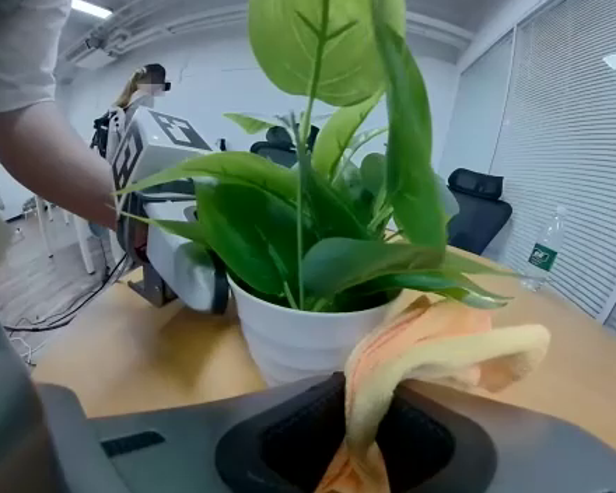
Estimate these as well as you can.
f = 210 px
Question: Not the pixel distance, the real one: how far is the spot at pixel column 315, row 397 from the spot at pixel column 403, row 376?
(A) 39 mm (B) 22 mm
Answer: A

Question: Not the pixel distance, the real one: how far is the spot at pixel column 468, row 101 from the spot at pixel column 492, row 178?
(A) 2129 mm (B) 499 mm (C) 1312 mm (D) 809 mm
Answer: C

Question: Not the pixel distance, the real one: how far is the spot at pixel column 503, row 242 from the spot at pixel column 546, row 184?
(A) 888 mm (B) 409 mm (C) 602 mm
Answer: B

Question: Tell me the distance from the viewpoint to the spot at pixel column 503, row 242.
(A) 879 mm (B) 409 mm (C) 190 mm (D) 1892 mm
Answer: A

